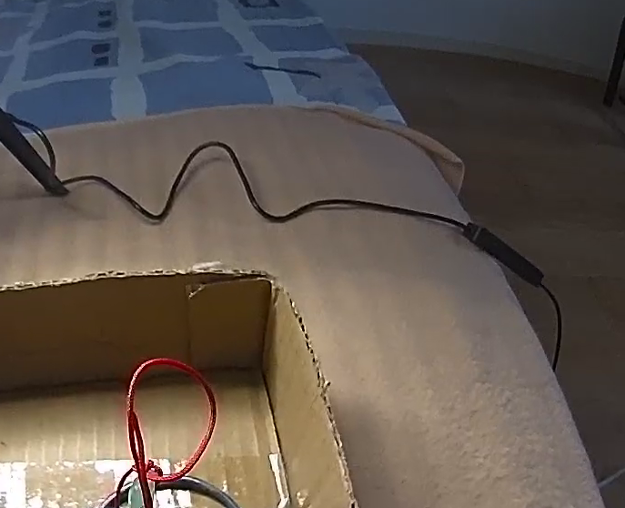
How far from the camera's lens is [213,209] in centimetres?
37.0

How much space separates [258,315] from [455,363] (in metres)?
0.120

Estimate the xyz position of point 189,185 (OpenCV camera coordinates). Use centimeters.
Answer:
(-8.4, -4.9, 38.8)

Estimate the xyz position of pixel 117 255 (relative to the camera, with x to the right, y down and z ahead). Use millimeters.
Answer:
(-118, -1, 329)

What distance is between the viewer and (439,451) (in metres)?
0.253

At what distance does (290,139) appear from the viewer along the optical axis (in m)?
0.451

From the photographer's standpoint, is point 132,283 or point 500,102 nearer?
point 132,283

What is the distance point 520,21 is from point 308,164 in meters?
1.554

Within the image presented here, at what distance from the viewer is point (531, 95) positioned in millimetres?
1502

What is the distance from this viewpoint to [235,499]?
21.1cm

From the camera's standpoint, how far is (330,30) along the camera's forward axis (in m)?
0.728

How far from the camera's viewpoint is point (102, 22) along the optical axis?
0.728 m

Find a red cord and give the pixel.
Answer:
(172, 403)

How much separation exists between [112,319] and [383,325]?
0.149 metres

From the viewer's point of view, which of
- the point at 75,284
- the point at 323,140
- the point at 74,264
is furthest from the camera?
the point at 323,140

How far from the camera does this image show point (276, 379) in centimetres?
23.8

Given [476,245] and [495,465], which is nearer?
[495,465]

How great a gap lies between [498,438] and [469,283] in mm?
111
